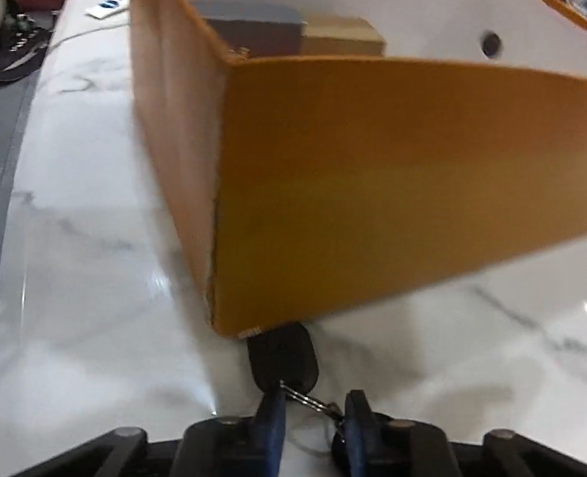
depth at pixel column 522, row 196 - 19.5 centimetres
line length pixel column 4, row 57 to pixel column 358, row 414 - 159.0 centimetres
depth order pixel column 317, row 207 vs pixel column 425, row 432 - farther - Pixel column 317, row 207
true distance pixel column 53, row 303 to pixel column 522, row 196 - 21.6 centimetres
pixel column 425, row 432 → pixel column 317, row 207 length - 8.1 centimetres
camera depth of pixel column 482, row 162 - 16.5 centimetres
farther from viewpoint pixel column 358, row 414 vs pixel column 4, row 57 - Pixel column 4, row 57
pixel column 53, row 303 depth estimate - 19.0 centimetres
